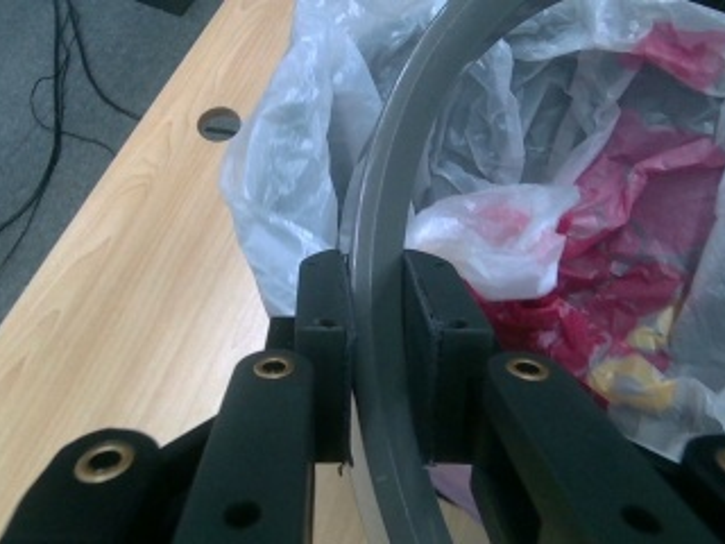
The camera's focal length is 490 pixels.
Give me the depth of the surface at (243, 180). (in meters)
0.180 m
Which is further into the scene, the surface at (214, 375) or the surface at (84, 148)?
the surface at (84, 148)
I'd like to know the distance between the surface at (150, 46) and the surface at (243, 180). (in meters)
1.439 m
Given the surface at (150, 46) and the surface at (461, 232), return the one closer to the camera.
the surface at (461, 232)
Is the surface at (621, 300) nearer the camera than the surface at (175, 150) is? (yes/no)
yes
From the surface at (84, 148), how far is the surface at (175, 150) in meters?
0.870 m
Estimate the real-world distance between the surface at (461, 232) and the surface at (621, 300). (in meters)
0.136 m
